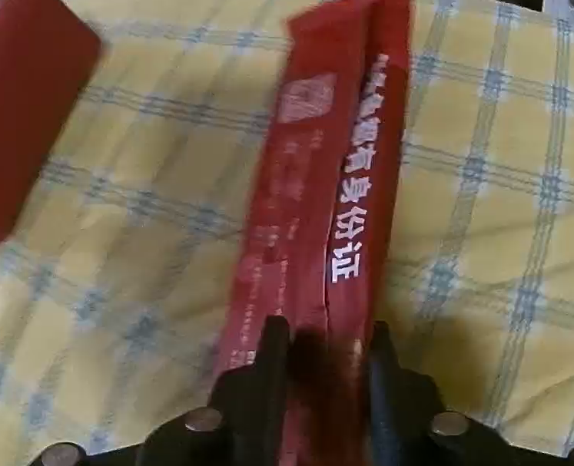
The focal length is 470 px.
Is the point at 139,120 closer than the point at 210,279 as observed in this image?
No

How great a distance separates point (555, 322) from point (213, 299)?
0.112 m

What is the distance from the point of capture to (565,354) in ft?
0.406

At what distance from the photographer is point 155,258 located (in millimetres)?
170

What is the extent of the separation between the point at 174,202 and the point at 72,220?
49 mm

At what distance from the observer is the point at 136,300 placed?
0.538 ft

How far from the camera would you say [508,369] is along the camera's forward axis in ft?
0.416

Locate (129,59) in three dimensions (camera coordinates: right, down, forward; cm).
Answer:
(-8.4, -9.0, 22.9)

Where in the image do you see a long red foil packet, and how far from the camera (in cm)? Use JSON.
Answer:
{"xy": [329, 191], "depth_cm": 13.5}

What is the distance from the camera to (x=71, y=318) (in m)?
0.166

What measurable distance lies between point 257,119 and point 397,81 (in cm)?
6.8

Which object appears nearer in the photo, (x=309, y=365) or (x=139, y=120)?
(x=309, y=365)

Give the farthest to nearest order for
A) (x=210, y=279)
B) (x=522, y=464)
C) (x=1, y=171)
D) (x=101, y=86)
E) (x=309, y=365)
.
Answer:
(x=101, y=86)
(x=1, y=171)
(x=210, y=279)
(x=309, y=365)
(x=522, y=464)

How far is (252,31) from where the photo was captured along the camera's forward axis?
216 mm

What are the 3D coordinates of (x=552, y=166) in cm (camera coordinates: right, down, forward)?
(9.6, -2.3, 15.2)

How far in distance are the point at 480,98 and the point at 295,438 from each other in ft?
0.466

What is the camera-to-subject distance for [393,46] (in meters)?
0.146

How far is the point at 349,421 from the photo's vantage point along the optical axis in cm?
10.8
